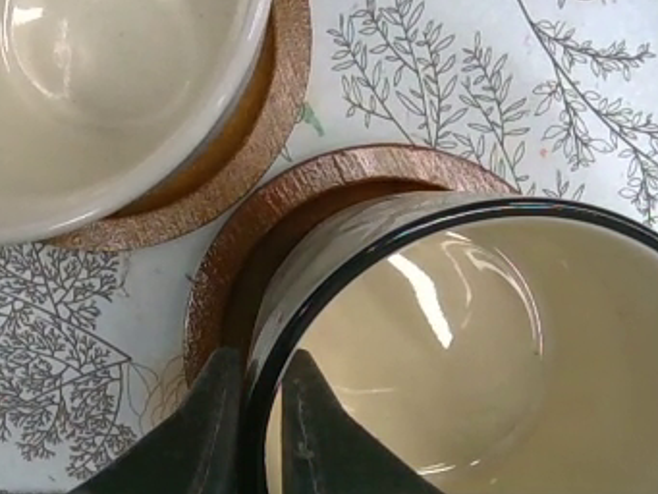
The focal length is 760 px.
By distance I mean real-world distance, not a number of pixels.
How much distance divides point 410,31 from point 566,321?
3.44 inches

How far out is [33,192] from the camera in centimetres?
12.2

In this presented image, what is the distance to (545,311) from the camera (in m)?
0.195

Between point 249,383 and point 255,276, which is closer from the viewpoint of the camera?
point 249,383

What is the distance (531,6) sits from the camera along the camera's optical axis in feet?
0.699

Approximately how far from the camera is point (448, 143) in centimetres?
21.5

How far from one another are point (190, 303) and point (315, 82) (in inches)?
2.77

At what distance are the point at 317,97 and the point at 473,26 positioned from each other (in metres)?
0.047

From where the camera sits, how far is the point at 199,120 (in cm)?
9.8

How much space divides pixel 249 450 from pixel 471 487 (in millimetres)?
105

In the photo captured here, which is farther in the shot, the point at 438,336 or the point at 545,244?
the point at 438,336

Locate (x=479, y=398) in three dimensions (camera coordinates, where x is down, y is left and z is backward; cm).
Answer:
(4.0, -4.0, -20.4)

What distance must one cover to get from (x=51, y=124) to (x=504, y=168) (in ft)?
0.403

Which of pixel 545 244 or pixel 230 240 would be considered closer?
pixel 545 244

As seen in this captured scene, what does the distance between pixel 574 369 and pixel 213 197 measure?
101 mm

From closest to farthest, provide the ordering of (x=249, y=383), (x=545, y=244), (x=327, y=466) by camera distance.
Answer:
(x=327, y=466) < (x=249, y=383) < (x=545, y=244)

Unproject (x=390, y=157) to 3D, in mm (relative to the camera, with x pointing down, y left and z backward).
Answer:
(-24, -16, -206)

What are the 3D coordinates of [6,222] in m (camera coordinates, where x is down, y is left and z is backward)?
(-0.003, 0.043, -0.099)

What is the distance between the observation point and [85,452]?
215mm

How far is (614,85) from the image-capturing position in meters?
0.218

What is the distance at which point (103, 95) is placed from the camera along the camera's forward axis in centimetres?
19.2

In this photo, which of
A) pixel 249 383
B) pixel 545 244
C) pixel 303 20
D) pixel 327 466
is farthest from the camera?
pixel 303 20

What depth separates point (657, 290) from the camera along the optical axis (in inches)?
5.64
